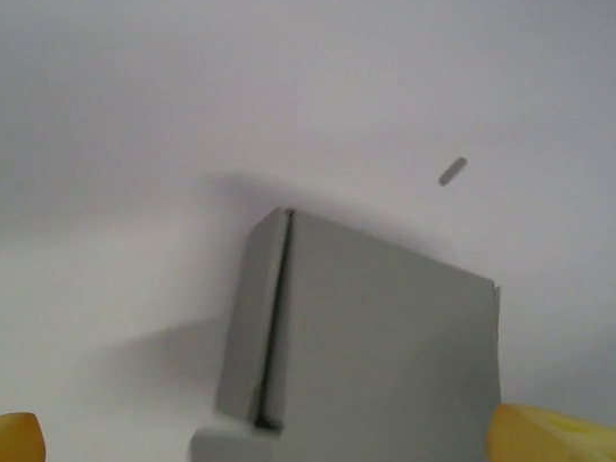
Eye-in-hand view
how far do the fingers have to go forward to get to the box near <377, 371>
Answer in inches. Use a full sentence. The remaining forward travel before the fingers are even with the box near <377, 371> is 3.6in.
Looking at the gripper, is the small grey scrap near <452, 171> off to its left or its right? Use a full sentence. The side of the gripper that the small grey scrap near <452, 171> is on is the right.
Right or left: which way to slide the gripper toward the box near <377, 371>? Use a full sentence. In the photo, the box near <377, 371> is found to the right of the gripper.
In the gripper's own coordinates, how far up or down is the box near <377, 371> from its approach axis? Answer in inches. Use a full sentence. The up/down offset of the box near <377, 371> from the tool axis, in the gripper frame, is 2.3in down.
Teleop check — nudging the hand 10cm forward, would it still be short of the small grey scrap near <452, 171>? yes
